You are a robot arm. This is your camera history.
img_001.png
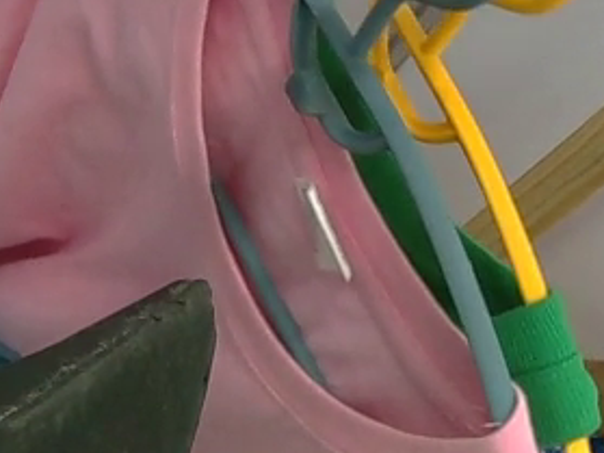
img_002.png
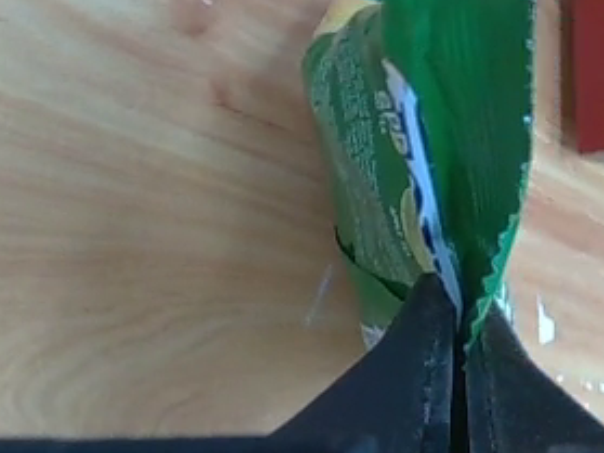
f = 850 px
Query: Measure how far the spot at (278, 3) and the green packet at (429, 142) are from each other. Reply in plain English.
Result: A string stretched from the spot at (278, 3) to the green packet at (429, 142) would measure 15.8 cm.
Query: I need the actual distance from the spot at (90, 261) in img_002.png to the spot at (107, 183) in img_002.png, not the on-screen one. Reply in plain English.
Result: Going straight from the spot at (90, 261) in img_002.png to the spot at (107, 183) in img_002.png covers 2.1 cm.
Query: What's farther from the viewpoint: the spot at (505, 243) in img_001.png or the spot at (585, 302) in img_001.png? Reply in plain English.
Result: Between the spot at (585, 302) in img_001.png and the spot at (505, 243) in img_001.png, the one that lies farther from the camera is the spot at (585, 302) in img_001.png.
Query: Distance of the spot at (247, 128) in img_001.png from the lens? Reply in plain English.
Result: The spot at (247, 128) in img_001.png appears at a camera distance of 29.5 cm.
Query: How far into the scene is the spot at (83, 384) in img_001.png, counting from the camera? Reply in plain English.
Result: Seen from the camera, the spot at (83, 384) in img_001.png lies at a depth of 10.6 cm.
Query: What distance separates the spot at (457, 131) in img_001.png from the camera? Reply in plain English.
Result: The spot at (457, 131) in img_001.png appears at a camera distance of 24.2 cm.
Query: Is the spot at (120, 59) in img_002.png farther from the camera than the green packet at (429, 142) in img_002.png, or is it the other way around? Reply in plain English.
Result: Between the spot at (120, 59) in img_002.png and the green packet at (429, 142) in img_002.png, the greater distance from the camera belongs to the spot at (120, 59) in img_002.png.
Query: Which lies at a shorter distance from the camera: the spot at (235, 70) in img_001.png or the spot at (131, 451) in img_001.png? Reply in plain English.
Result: Of the spot at (235, 70) in img_001.png and the spot at (131, 451) in img_001.png, the shallower in depth is the spot at (131, 451) in img_001.png.
